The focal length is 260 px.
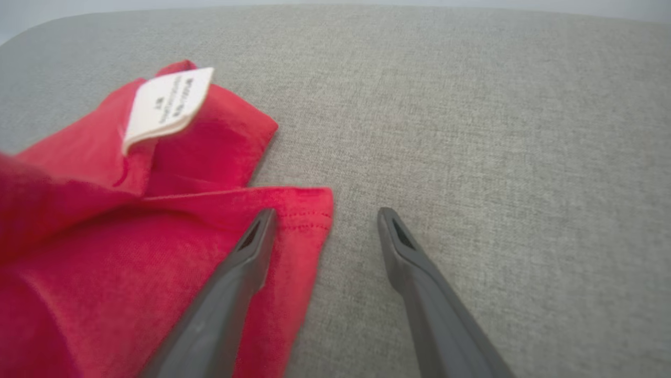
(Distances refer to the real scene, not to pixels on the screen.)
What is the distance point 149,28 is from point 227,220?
220 mm

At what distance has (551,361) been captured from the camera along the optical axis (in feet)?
0.24

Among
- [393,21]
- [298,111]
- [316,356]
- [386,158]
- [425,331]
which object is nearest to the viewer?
[425,331]

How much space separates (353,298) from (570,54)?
0.553 ft

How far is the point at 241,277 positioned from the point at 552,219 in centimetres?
10.8

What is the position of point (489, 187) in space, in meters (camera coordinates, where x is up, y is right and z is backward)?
(0.008, 0.060, -0.099)

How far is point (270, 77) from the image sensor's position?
14.9cm

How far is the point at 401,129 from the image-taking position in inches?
4.63

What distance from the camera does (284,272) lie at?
9.5 centimetres

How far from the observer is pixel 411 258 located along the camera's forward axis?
0.262ft

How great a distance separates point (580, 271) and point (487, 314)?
0.04 m

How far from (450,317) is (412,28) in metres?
0.17

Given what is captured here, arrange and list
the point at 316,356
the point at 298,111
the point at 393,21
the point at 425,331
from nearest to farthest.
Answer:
the point at 425,331 < the point at 316,356 < the point at 298,111 < the point at 393,21

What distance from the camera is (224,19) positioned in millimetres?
200

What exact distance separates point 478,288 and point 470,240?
0.02 m

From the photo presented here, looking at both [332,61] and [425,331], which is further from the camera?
[332,61]

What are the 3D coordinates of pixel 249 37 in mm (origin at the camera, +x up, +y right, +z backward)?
(121, -61, -178)

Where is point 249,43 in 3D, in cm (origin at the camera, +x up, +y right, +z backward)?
(11.3, -5.9, -17.4)

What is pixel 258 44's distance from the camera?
0.563 ft

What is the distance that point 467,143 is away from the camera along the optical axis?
10.9 centimetres

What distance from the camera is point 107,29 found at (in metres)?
0.22

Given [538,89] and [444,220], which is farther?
[538,89]

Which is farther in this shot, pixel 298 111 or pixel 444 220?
pixel 298 111
